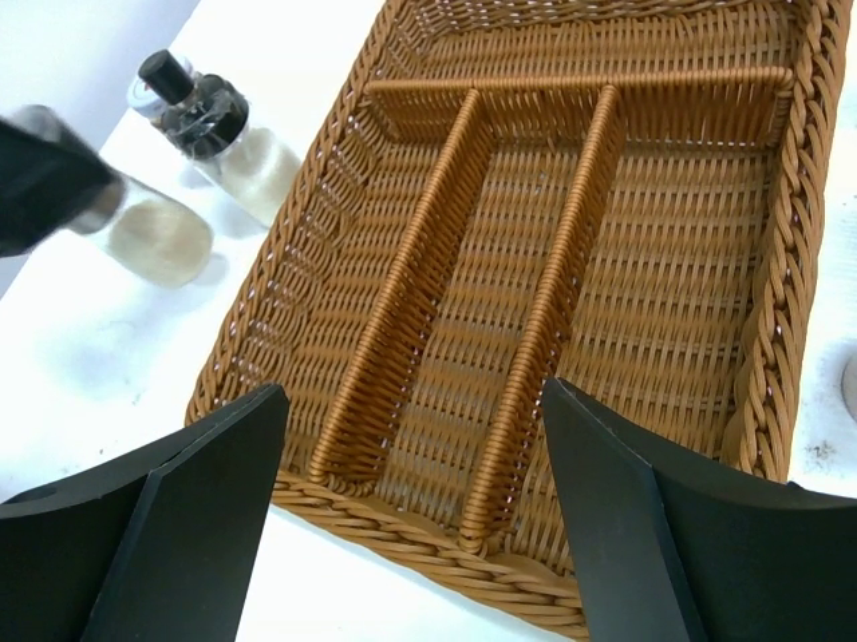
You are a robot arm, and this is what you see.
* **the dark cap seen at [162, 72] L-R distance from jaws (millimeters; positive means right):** -161
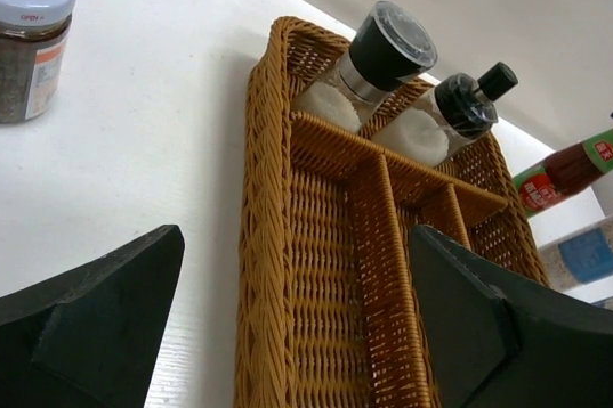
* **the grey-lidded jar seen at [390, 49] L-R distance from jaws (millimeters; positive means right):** 62
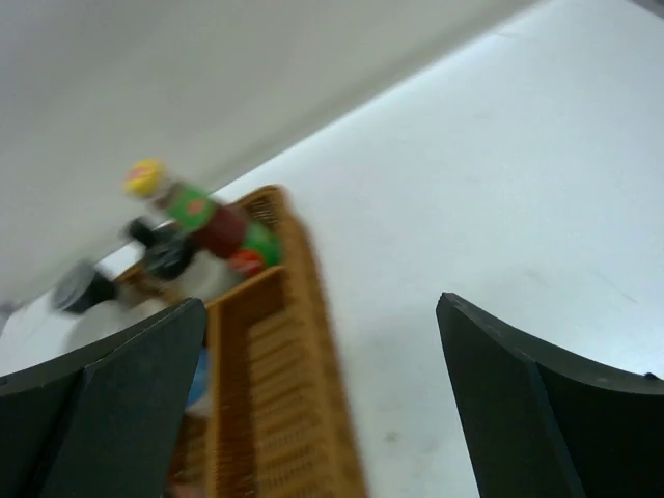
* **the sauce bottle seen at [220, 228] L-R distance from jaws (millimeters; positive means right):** -95
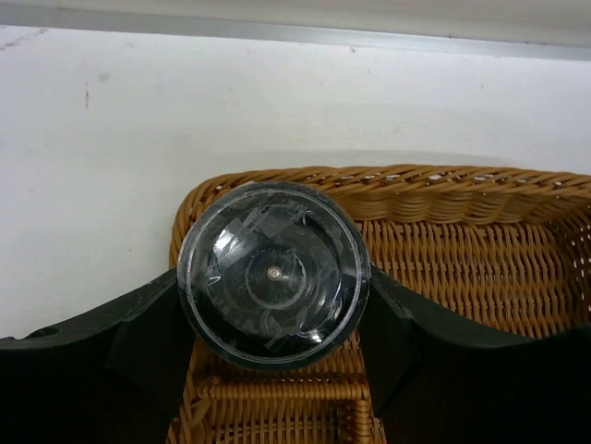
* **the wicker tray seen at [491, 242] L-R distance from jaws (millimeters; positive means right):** 155
